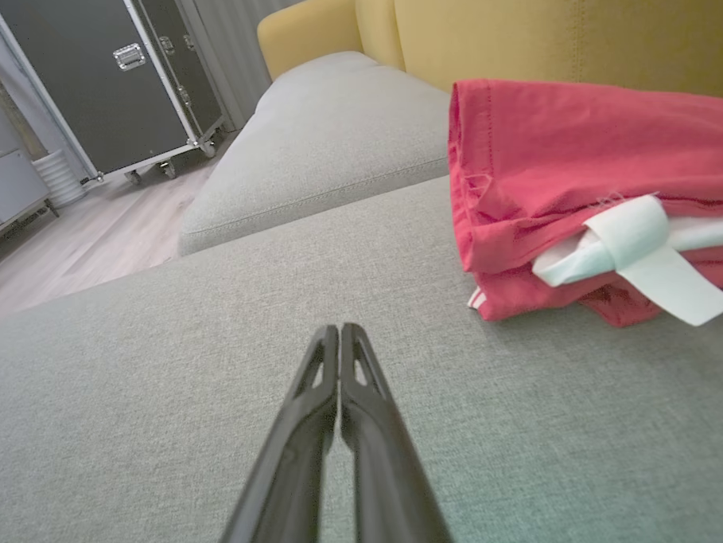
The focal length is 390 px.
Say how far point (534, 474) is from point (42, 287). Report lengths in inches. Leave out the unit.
77.8
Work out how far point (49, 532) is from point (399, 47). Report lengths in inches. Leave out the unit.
64.5
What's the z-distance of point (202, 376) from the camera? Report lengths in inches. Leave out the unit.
8.5
